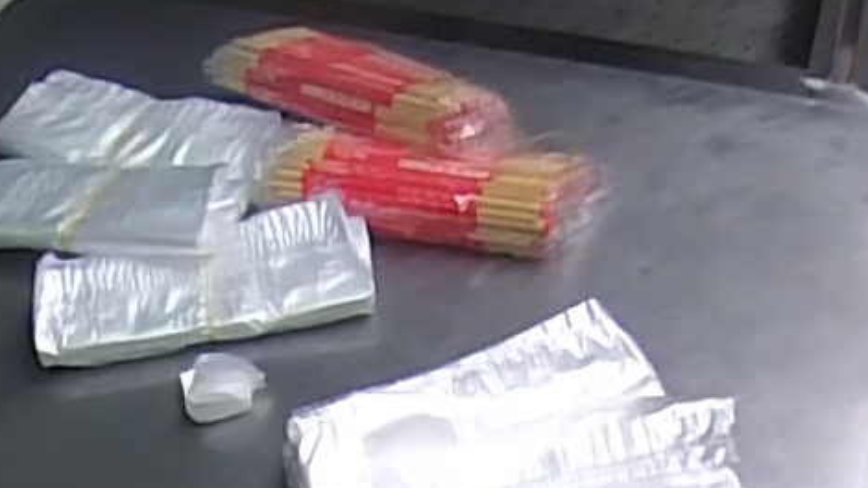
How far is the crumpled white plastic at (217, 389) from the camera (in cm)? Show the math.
Edge pixels: (180, 386), (265, 386)
True span ≈ 5.0 cm
Span in the image = 265 - 180 = 85 px
Focal length ≈ 1150 px
Depth = focal length * true span / span in the image = 1150 * 5.0 / 85 = 67.6 cm
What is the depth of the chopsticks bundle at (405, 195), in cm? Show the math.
Edge pixels: (261, 171), (584, 214)
True span ≈ 22.1 cm
Span in the image = sqrt((584 - 261)^2 + (214 - 171)^2) = 326 px
Depth = focal length * true span / span in the image = 1150 * 22.1 / 326 = 78.0 cm
